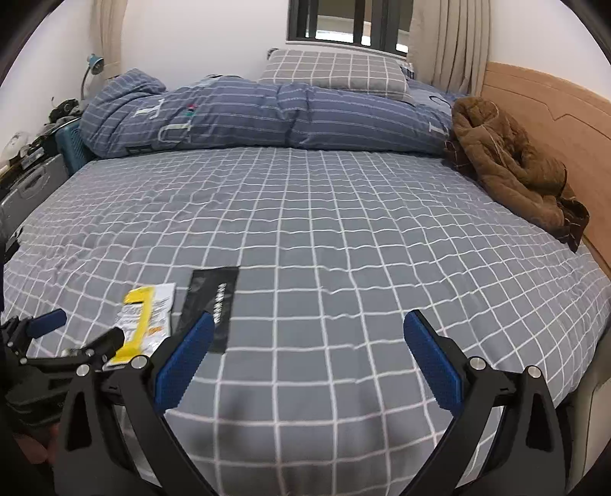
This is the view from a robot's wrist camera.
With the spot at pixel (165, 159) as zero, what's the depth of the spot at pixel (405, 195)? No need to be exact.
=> -160 millimetres
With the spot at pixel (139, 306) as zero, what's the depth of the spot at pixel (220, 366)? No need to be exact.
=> -36 millimetres
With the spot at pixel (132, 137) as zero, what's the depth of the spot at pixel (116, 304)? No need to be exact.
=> -426 millimetres
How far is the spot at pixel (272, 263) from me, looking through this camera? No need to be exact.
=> 300 millimetres
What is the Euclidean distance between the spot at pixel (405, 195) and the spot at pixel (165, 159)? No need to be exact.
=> 760 millimetres
